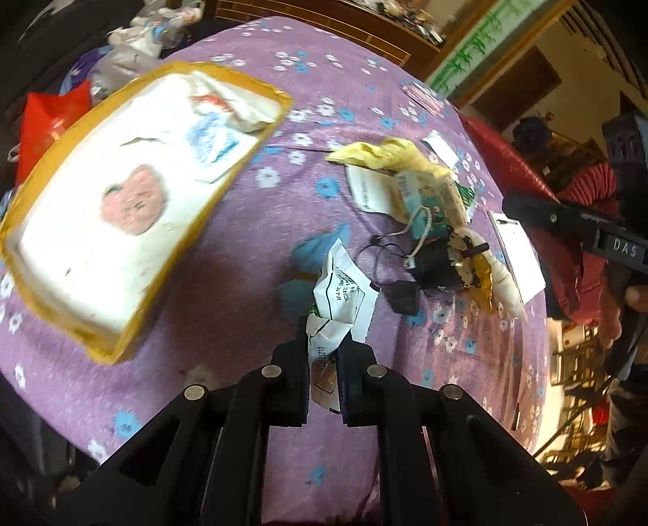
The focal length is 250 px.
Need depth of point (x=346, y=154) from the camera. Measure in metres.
approx. 0.265 m
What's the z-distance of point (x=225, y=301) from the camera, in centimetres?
approx. 17.9 cm
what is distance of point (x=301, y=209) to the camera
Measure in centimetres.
approx. 23.4 cm
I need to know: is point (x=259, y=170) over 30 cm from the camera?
nope
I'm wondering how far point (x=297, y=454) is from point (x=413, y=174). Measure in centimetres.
approx. 28.3 cm
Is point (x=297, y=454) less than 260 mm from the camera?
yep
